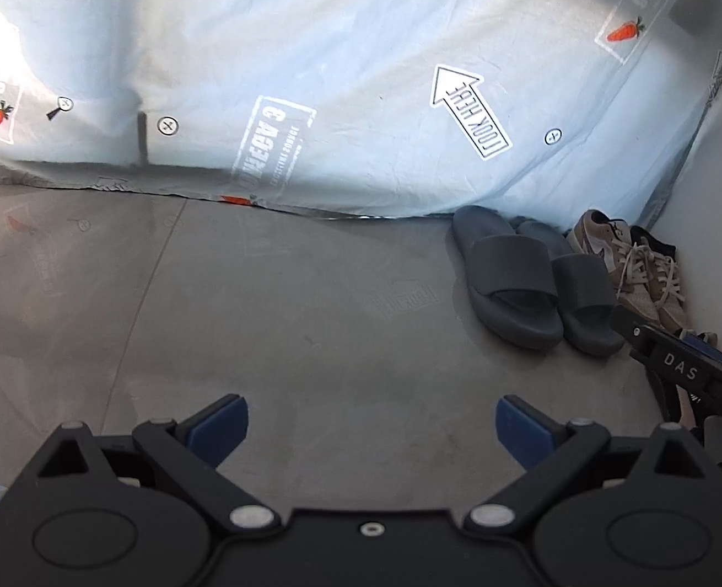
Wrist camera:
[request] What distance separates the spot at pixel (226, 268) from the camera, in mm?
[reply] About 453 millimeters
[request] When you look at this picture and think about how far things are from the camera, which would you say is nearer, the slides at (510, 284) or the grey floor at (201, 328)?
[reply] The grey floor
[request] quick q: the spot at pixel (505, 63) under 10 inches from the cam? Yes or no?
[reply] No
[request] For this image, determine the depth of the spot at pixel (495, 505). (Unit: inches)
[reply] About 2.4 inches
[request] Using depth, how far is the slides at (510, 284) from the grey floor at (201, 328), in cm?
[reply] About 34.5 centimeters
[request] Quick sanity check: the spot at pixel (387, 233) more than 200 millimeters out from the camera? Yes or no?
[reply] Yes
